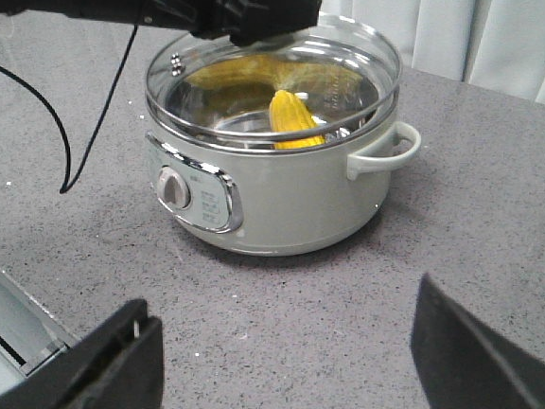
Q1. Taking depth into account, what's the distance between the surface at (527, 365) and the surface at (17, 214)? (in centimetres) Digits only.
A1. 54.1

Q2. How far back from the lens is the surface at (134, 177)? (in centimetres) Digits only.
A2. 55.9

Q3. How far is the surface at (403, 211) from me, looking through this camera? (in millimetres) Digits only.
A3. 503

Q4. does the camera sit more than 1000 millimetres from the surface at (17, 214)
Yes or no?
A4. No

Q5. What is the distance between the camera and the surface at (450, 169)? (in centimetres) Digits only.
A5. 55.7

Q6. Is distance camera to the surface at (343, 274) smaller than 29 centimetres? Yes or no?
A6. No

